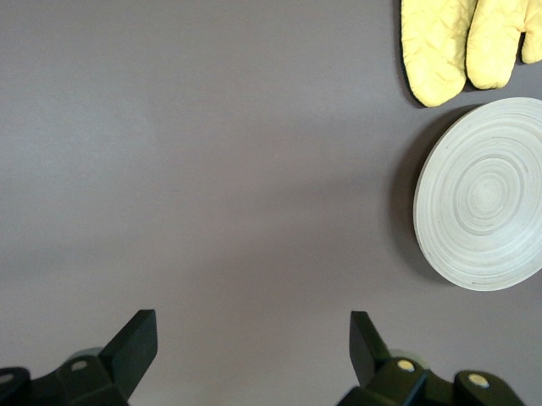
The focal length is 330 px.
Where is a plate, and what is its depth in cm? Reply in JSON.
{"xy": [478, 190], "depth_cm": 52.2}
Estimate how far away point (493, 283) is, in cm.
53.3
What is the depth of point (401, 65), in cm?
46.5
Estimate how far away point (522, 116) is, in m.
0.485
